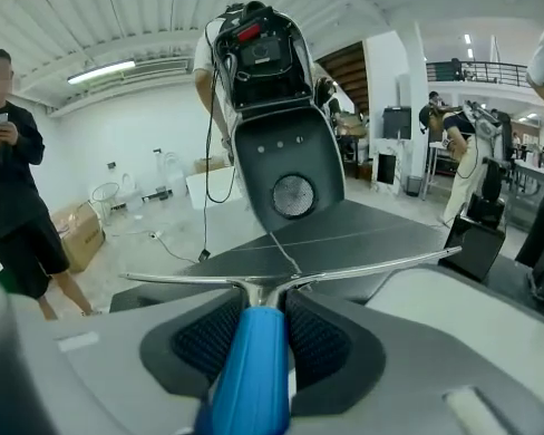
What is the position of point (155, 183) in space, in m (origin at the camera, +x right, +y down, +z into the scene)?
(-2.814, -0.802, 3.509)

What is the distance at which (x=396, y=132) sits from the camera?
221.6cm

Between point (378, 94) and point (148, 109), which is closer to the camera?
point (378, 94)

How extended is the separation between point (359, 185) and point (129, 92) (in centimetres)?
500.9

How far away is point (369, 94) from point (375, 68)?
533 millimetres

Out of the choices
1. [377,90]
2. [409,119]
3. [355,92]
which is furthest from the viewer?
[355,92]

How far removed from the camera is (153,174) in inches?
134.90

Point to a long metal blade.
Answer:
(356,271)

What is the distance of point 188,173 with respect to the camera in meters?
3.82

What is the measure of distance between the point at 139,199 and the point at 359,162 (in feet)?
15.67

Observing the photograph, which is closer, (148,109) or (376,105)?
(376,105)

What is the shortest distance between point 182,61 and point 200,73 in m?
3.34

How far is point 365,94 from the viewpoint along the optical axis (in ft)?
11.06

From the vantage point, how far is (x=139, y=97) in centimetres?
263.0

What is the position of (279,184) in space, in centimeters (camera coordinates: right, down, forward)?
(2.6, -11.5, 57.7)

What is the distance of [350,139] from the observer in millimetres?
2743

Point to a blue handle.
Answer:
(250,398)

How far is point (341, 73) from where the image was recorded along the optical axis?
3067 mm

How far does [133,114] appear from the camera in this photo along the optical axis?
2.73 meters
